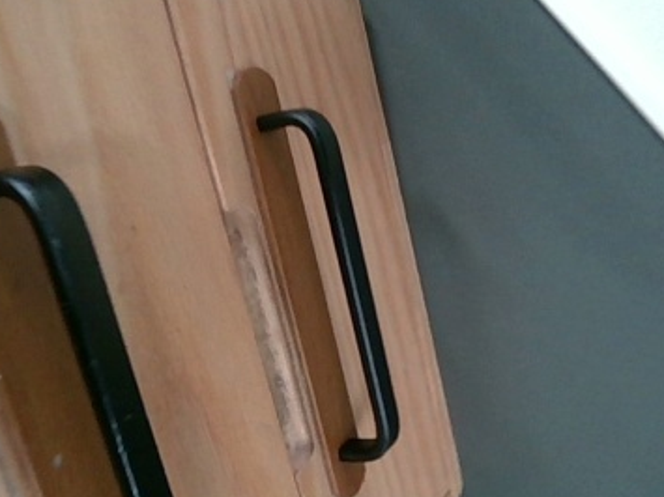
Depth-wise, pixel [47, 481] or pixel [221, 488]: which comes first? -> pixel [47, 481]
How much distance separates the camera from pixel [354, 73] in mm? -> 413 millimetres
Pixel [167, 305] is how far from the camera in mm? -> 263 millimetres
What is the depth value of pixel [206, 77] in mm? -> 301 millimetres
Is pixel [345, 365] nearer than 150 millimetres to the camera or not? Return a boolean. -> false
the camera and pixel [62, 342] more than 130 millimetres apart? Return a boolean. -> true
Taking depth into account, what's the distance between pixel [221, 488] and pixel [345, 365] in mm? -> 106 millimetres
